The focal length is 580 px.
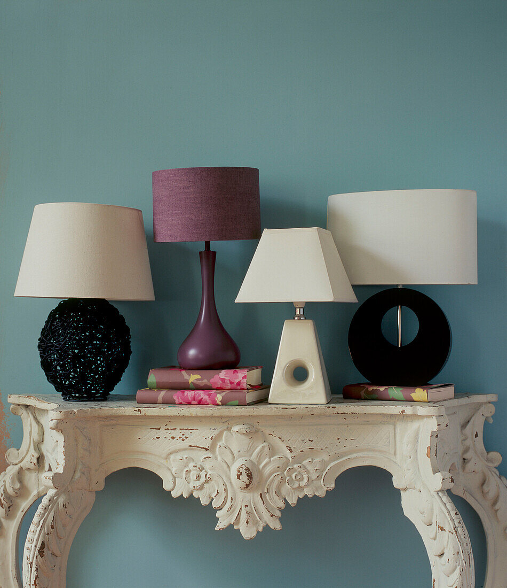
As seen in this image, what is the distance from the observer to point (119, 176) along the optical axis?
1.52m

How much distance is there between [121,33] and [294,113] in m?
0.52

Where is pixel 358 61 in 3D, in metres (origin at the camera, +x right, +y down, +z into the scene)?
(0.27, -0.59, 1.46)

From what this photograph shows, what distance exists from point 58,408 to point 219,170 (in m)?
0.60

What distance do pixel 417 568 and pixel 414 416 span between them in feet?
1.73

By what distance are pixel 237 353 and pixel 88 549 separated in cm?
70

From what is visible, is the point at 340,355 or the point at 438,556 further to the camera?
the point at 340,355

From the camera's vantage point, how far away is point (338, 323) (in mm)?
1446

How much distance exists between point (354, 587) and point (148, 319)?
86cm

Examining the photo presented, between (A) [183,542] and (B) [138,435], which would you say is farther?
(A) [183,542]

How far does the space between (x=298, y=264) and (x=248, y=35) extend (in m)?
0.71

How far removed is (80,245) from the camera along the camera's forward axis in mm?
1246

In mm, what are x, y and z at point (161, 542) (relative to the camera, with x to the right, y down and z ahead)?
(-238, 644, 1494)

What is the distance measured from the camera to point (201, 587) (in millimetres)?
1488

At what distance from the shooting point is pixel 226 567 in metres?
1.48

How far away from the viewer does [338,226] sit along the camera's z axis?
4.23 ft

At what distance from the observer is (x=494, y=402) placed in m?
1.41

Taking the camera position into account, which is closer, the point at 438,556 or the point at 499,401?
the point at 438,556

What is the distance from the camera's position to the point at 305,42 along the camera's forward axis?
1480 millimetres

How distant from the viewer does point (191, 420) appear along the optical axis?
1.19 m

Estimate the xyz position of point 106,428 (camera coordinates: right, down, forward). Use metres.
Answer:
(-0.31, 0.29, 1.23)
